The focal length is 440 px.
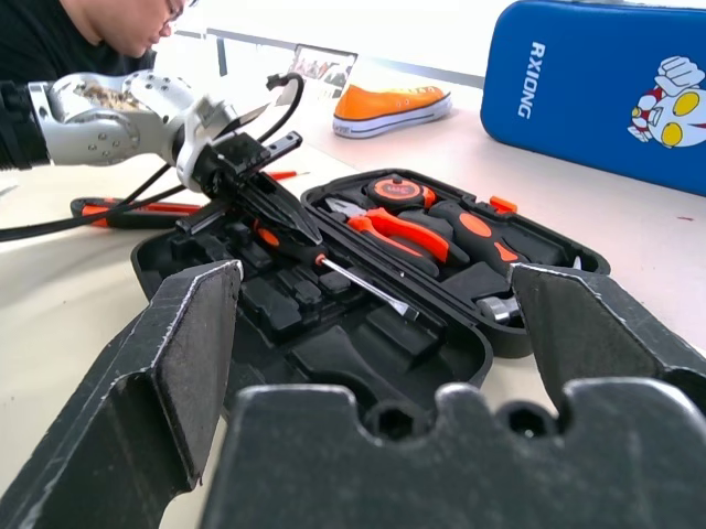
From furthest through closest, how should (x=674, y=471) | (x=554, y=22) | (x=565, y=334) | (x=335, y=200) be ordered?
(x=554, y=22)
(x=335, y=200)
(x=565, y=334)
(x=674, y=471)

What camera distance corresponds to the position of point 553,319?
0.085m

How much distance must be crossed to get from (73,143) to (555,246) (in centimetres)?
39.1

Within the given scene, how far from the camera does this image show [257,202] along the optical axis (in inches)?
13.16

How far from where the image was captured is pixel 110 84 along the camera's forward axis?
330mm

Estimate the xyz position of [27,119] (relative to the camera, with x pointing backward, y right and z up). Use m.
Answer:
(-0.305, -0.228, 0.100)

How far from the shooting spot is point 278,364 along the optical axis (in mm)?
259

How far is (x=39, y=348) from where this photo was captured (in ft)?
0.888

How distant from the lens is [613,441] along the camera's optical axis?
0.042 meters

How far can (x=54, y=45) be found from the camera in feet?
2.587

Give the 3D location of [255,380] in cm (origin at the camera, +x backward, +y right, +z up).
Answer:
(-22.1, -4.7, -6.2)

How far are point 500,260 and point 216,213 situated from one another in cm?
22.9

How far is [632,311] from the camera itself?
67 millimetres

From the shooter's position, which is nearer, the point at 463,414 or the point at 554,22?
the point at 463,414

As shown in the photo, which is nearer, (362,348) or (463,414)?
(463,414)

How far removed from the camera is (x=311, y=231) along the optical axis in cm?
33.3

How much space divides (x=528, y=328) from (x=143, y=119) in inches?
12.79

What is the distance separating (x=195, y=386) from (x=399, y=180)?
1.371 ft

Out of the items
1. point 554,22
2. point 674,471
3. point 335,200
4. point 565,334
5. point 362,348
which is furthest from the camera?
point 554,22

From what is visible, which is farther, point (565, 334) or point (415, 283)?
point (415, 283)

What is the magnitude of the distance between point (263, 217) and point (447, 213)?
6.80 inches

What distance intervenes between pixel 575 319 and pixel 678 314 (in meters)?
0.329

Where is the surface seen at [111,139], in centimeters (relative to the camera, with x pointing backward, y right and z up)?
(-32.5, -17.8, 9.1)
